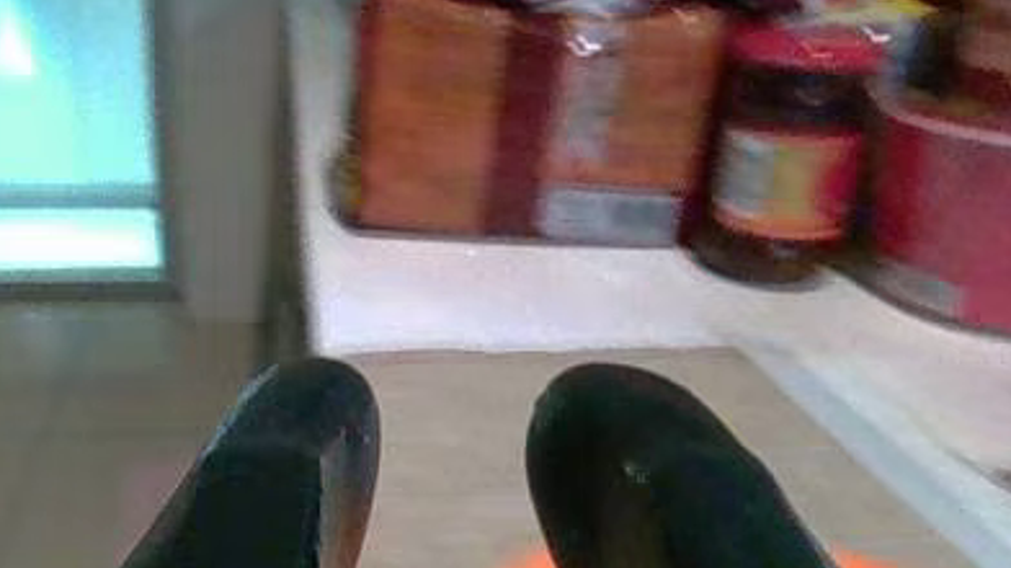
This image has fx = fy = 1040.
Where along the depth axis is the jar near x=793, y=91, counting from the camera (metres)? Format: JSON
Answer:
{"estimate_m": 0.442}
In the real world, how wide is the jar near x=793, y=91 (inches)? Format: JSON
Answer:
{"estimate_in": 2.4}
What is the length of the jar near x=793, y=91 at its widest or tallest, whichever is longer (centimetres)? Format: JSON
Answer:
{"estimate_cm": 11.5}
